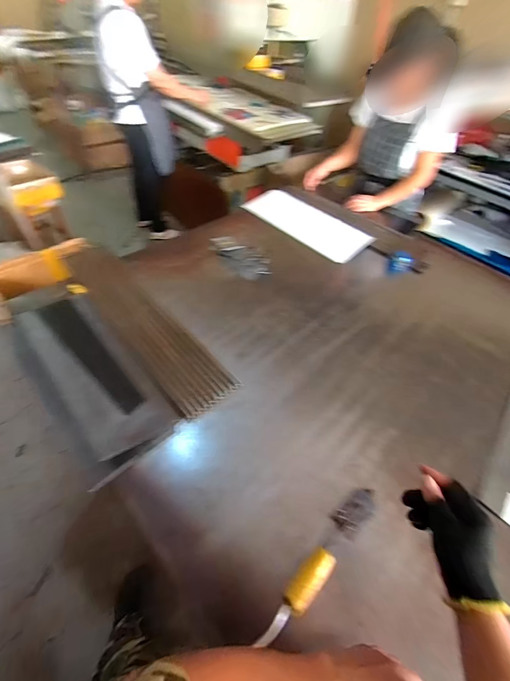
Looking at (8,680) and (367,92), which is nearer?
(8,680)

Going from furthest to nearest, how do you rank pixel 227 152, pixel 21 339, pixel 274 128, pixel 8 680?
pixel 227 152 → pixel 274 128 → pixel 8 680 → pixel 21 339

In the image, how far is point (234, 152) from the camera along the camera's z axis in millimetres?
2015

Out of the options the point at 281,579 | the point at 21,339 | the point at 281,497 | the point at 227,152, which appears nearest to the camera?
the point at 281,579

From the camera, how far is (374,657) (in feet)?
1.27

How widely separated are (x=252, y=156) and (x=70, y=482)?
205.4 cm

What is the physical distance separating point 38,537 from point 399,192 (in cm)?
210.4

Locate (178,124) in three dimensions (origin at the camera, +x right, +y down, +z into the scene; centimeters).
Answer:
(-50.1, -140.7, 199.6)

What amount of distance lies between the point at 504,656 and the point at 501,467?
1.705ft

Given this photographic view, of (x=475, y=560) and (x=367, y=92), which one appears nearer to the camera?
(x=475, y=560)

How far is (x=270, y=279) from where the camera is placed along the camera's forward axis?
1049 millimetres

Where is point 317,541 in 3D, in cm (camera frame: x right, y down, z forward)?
(12.3, 39.1, 59.6)

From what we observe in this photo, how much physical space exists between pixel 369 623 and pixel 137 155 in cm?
249.5

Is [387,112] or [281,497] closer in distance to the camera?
[281,497]

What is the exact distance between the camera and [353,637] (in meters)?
0.51

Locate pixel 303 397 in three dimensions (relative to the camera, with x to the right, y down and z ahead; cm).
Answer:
(12.6, 14.7, 79.4)

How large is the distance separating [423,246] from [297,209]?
0.57m

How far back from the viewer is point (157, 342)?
2.753ft

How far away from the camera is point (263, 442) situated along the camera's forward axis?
0.71 m

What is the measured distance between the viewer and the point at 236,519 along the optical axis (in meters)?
0.61

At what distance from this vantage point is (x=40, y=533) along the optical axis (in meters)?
1.18

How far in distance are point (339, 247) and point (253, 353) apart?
25.01 inches

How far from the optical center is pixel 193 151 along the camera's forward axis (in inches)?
83.33
